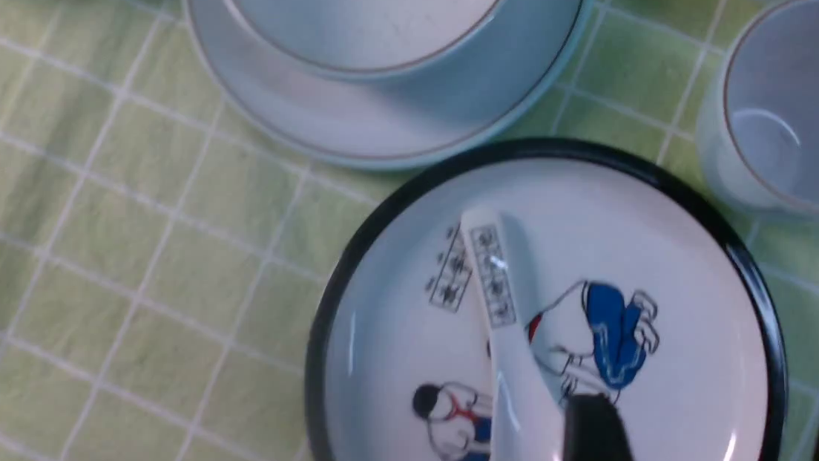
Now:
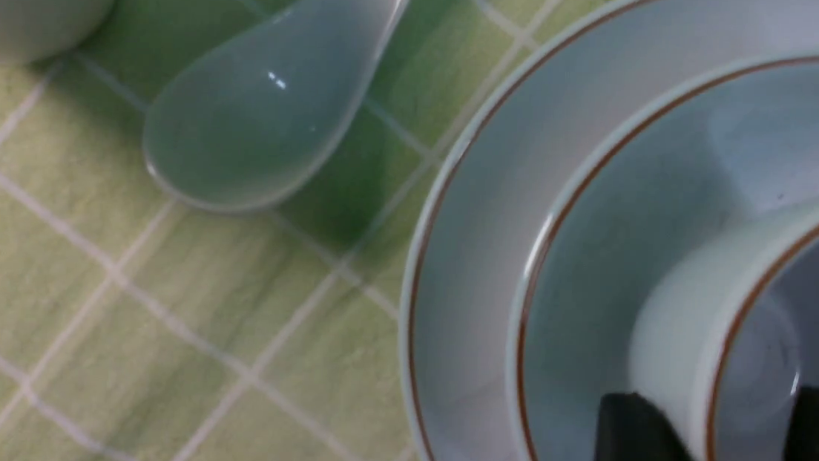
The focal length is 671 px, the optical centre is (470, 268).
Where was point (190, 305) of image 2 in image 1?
[72, 65]
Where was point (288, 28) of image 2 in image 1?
out of view
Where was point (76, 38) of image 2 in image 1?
out of view
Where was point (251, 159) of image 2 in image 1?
out of view
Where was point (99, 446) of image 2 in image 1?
[39, 163]
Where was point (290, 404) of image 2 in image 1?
[141, 105]
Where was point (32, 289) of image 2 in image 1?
out of view
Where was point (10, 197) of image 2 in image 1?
out of view
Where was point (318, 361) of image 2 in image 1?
[151, 75]
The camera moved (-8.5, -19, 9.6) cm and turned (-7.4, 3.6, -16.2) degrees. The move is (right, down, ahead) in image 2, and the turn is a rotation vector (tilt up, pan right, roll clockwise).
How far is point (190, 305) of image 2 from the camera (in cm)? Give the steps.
In image 1: (72, 65)
Lens distortion: small
Corrected for the turn = (72, 65) rotated by (7.4, -3.6, 16.2) degrees = (80, -166)
Disparity in y = -166 - 305 = -471 px
Pixels from centre = -166 - 268 = -434 px
Depth = (focal length * move down - pixels from centre * move ahead) / disparity = (671 * (-19) - (-434) * 9.6) / (-471) = (-12749 - (-4166.4)) / (-471) = -8582.6 / (-471) = 18.2 cm
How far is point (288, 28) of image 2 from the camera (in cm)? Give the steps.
In image 1: out of view, so can't triangulate
Estimated depth ~ 17.2 cm
